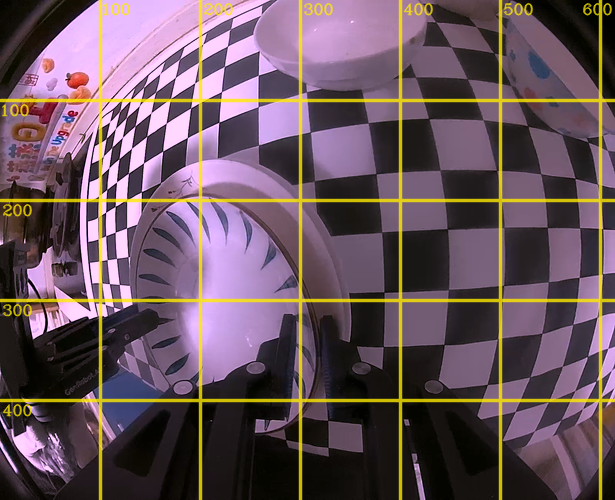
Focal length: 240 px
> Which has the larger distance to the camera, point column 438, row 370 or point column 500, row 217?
Point column 438, row 370.
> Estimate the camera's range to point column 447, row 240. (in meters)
0.133 meters.
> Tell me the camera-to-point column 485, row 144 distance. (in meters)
0.114 meters.
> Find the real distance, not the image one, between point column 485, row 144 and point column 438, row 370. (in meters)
0.166 meters.
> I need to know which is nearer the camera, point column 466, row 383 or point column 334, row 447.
Point column 466, row 383.
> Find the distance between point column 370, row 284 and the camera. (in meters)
0.154 meters.
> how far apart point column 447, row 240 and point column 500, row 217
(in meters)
0.046 meters.
